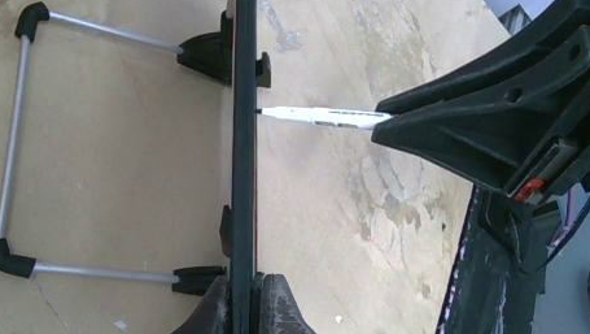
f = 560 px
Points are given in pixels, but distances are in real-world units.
* **the spot at pixel (542,24) → the spot at pixel (359,18) length:** 28.8 cm.
* **range to the spot at pixel (536,83):** 26.4 cm.
* **distance camera to the spot at pixel (144,13):** 38.7 cm.
* **camera depth of the spot at pixel (359,18):** 55.0 cm.
* **the spot at pixel (555,76) depth value:** 25.5 cm.
